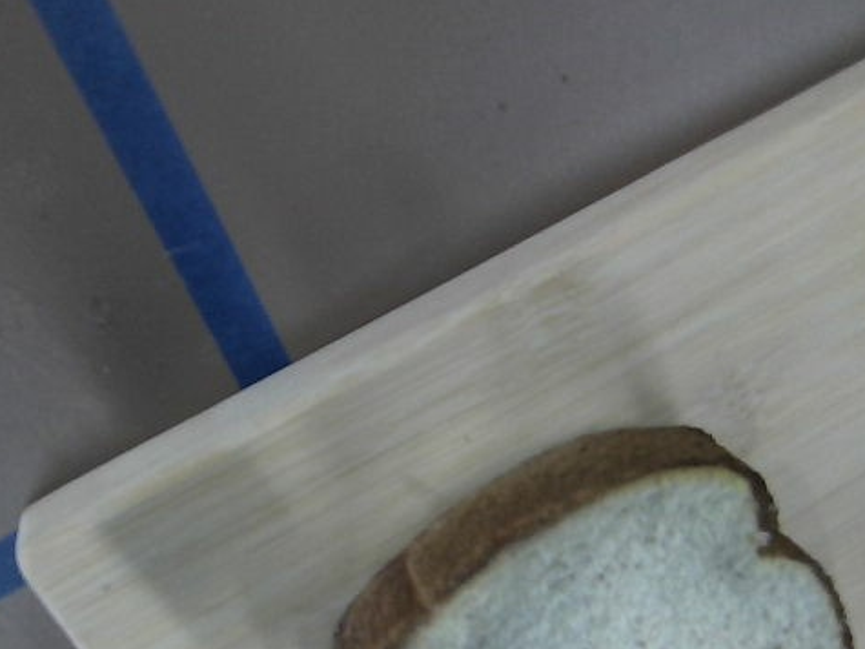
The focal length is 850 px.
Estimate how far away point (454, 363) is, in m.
0.129
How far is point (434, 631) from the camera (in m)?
0.132
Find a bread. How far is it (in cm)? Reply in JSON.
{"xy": [663, 642], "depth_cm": 14.4}
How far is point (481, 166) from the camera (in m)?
0.132
